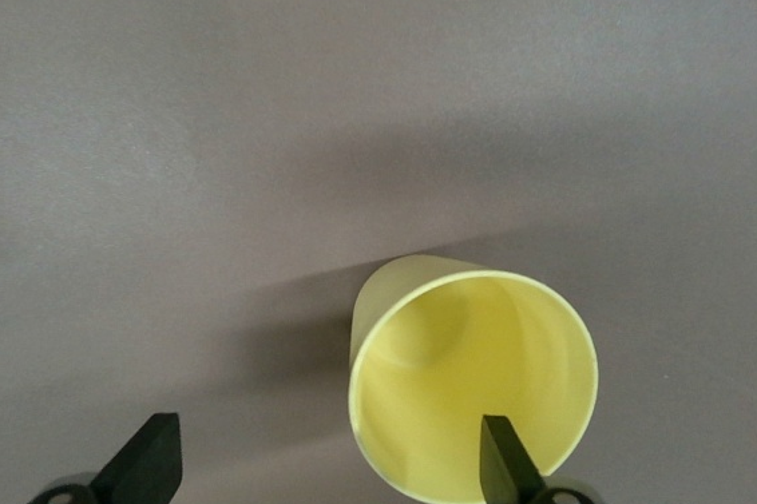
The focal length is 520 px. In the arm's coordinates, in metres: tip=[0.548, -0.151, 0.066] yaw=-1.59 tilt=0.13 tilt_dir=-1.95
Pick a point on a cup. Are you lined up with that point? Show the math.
Cup: pixel (460, 341)
Spot straight below the gripper: (321, 368)
Gap right in the picture ~ 0.062 m
Gap up in the picture ~ 0.012 m
Picture right, in the arm's axes = (cos(yaw), sin(yaw)) = (cos(-1.59), sin(-1.59)) = (-0.019, -1.000)
Picture up, in the arm's axes = (-sin(yaw), cos(yaw)) = (1.000, -0.019)
Move = gap right * picture right + gap up * picture up = 0.062 * (-0.019, -1.000) + 0.012 * (1.000, -0.019) = (0.011, -0.062) m
New position = tip + move = (0.548, -0.151) + (0.011, -0.062) = (0.559, -0.213) m
Length of the move = sqrt(0.011**2 + (-0.062)**2) = 0.063 m
Lined up (within 0.02 m)? 0.063 >= 0.02, so no
